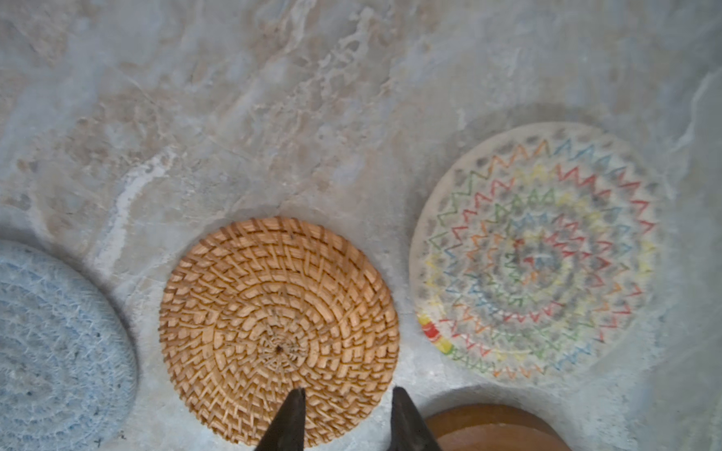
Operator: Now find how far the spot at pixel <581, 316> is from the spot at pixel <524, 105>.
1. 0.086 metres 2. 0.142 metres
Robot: 1
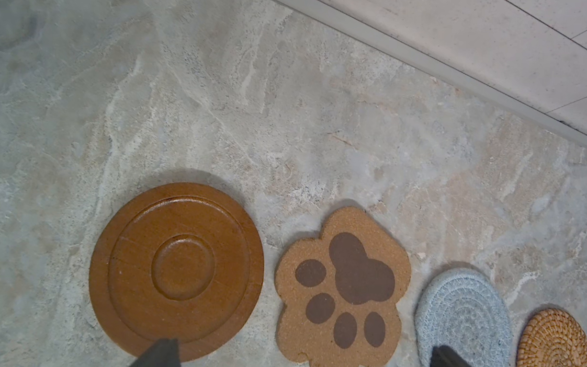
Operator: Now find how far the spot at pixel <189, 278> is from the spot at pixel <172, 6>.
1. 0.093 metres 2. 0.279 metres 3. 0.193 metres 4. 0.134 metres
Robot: 3
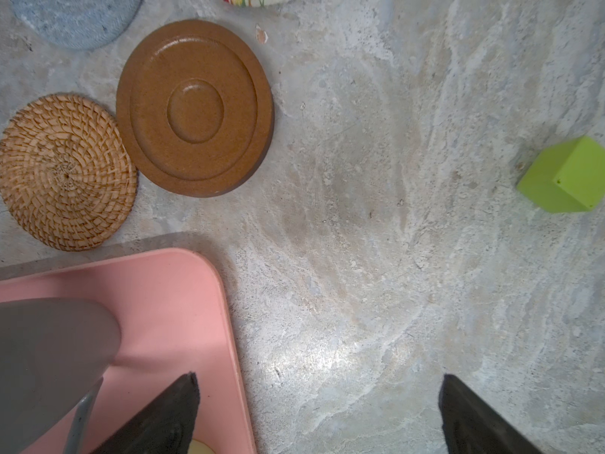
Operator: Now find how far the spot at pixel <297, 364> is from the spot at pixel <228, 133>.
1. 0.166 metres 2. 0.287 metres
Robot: 1
